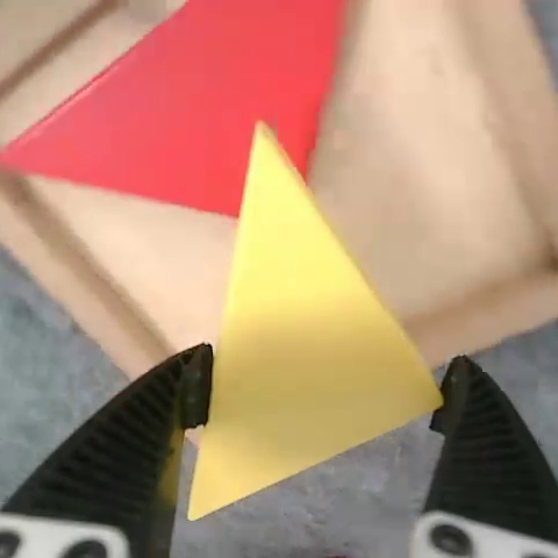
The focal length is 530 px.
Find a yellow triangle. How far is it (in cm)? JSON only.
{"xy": [320, 372], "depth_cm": 11.2}
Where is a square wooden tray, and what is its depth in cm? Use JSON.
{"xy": [451, 180], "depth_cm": 12.6}
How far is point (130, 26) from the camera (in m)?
0.110
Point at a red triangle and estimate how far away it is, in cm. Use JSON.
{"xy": [159, 128], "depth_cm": 11.6}
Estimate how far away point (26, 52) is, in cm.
10.8
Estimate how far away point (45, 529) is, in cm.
7.2
